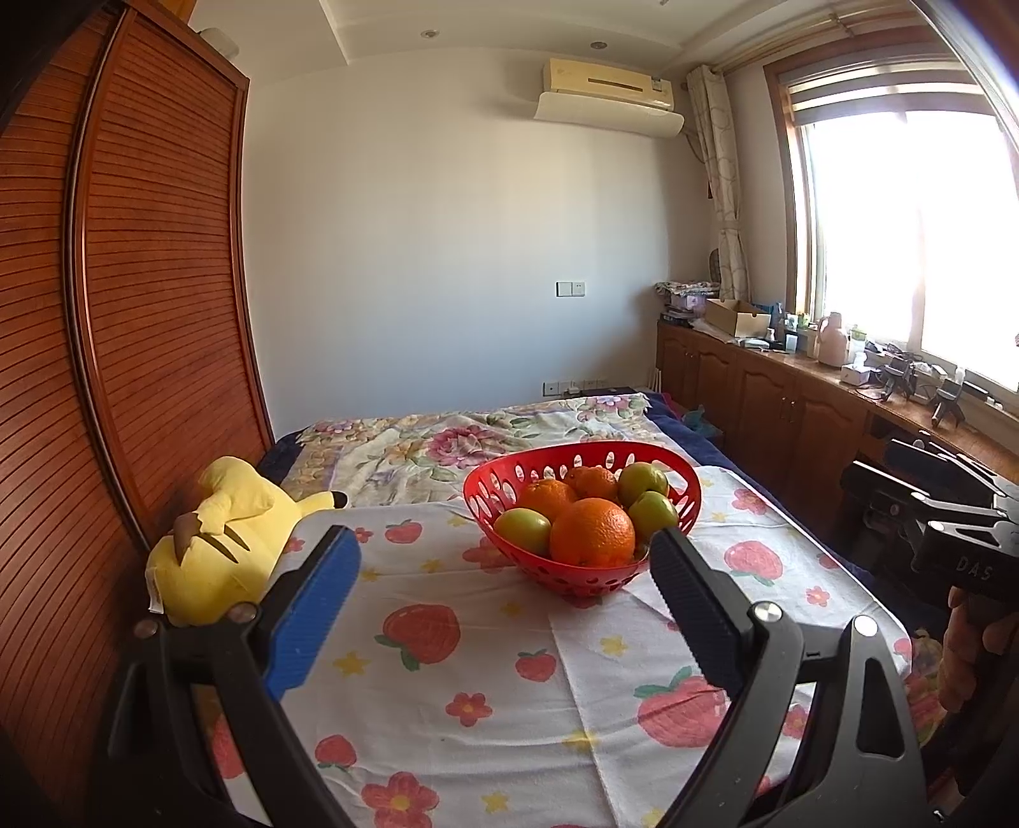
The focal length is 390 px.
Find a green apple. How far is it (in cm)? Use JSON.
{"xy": [638, 478], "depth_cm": 39.5}
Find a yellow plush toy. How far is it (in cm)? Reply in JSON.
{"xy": [217, 558], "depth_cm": 47.0}
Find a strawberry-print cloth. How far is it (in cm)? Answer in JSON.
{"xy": [462, 694], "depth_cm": 26.4}
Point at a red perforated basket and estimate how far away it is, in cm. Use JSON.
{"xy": [493, 487], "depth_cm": 44.1}
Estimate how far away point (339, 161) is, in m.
1.654
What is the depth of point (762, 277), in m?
1.740
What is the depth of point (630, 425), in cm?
141.3
